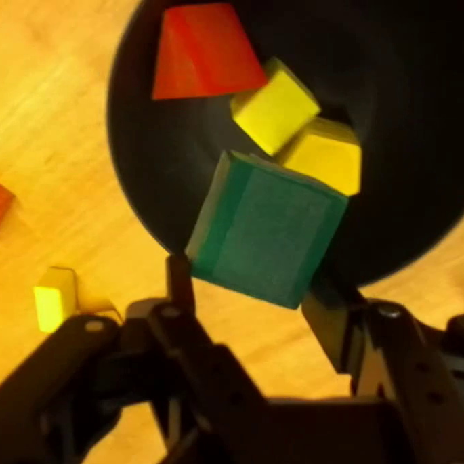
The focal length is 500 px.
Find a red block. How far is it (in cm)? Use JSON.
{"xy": [204, 58], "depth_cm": 22.9}
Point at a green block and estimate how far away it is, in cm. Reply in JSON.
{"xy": [269, 231], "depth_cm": 15.0}
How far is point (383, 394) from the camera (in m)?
0.099
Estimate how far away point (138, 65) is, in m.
0.233
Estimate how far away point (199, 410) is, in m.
0.086
